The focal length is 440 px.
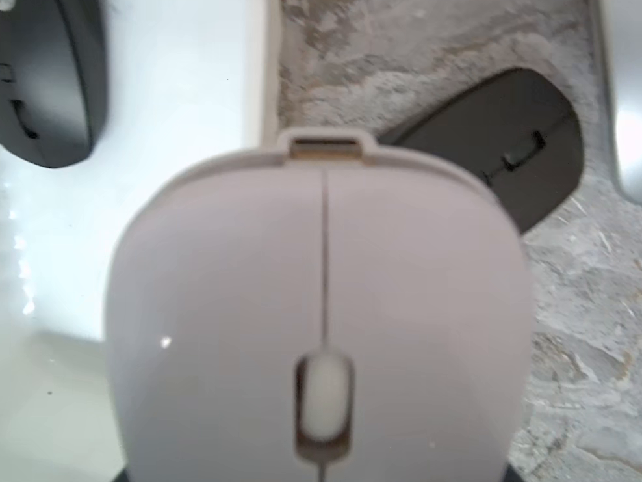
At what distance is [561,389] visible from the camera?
21.6 centimetres

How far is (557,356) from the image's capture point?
0.689 ft

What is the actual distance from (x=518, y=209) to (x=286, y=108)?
0.10 m

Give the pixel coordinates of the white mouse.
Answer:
(321, 328)

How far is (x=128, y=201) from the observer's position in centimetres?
21.3

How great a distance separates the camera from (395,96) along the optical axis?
17.9 cm

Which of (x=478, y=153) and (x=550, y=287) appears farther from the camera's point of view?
(x=550, y=287)

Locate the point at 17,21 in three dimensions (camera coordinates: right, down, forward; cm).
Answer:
(-11.6, -7.9, 15.9)

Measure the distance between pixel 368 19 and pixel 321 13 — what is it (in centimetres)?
1.9

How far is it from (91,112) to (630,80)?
207 millimetres

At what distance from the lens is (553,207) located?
168 millimetres

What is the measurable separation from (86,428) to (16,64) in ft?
0.51

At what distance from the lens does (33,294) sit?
23.7 cm

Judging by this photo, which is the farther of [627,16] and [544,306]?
[544,306]

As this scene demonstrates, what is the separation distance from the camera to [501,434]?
62 mm

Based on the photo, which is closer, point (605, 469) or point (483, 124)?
point (483, 124)

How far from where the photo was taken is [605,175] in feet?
0.58

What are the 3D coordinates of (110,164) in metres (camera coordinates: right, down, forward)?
(-0.101, -0.035, 0.207)
